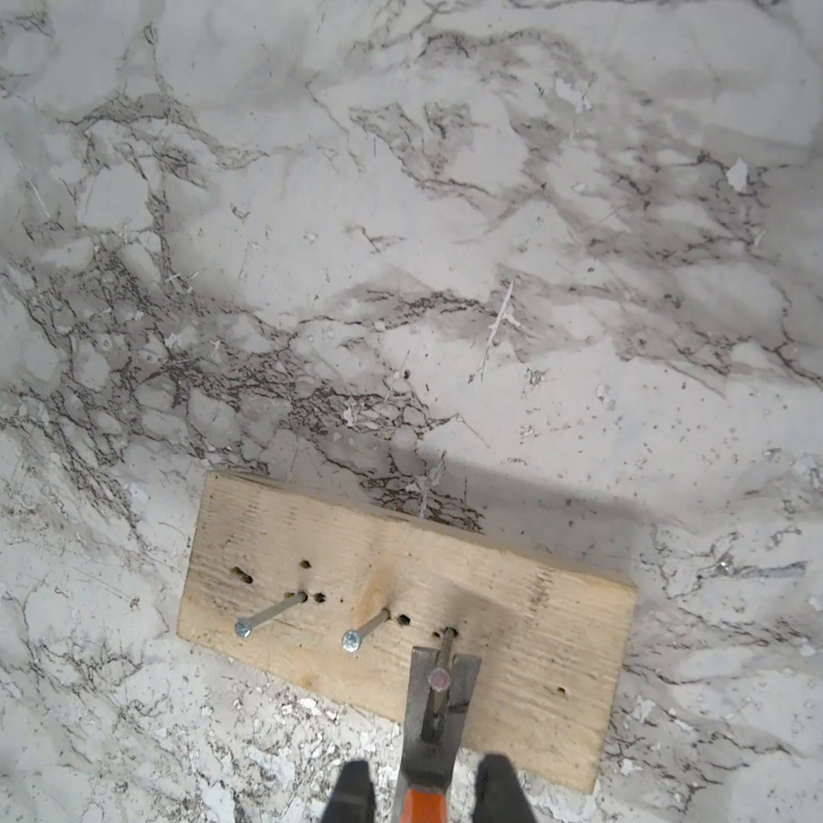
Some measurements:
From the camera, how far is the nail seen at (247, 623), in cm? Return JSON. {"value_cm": 20.3}
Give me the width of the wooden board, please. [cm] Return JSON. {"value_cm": 8.2}
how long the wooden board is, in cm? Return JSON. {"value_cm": 19.8}
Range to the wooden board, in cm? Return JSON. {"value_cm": 21.8}
